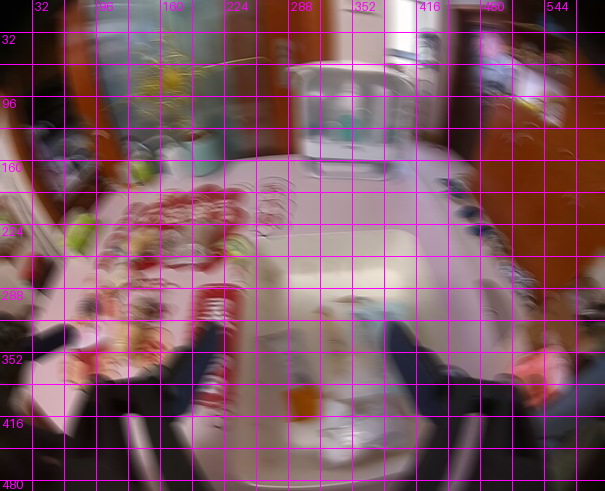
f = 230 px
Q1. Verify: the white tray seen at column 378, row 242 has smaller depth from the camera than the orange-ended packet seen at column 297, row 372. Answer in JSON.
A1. {"value": false}

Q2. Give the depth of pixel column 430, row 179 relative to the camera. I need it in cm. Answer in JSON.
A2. {"value_cm": 182.9}

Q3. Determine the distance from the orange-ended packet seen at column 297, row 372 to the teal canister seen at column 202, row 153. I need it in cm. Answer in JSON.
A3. {"value_cm": 59.2}

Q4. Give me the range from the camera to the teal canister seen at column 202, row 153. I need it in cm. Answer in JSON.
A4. {"value_cm": 55.4}

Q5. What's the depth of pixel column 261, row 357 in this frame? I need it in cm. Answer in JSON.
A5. {"value_cm": 28.3}

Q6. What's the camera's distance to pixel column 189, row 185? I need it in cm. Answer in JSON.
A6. {"value_cm": 59.8}

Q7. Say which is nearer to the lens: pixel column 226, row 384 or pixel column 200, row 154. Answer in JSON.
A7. {"value": "pixel column 226, row 384"}

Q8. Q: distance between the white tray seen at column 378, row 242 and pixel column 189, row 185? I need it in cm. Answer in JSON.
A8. {"value_cm": 55.6}

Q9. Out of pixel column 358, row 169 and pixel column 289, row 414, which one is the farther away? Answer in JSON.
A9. {"value": "pixel column 358, row 169"}

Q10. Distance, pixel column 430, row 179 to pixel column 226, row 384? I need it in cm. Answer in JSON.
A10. {"value_cm": 222.7}

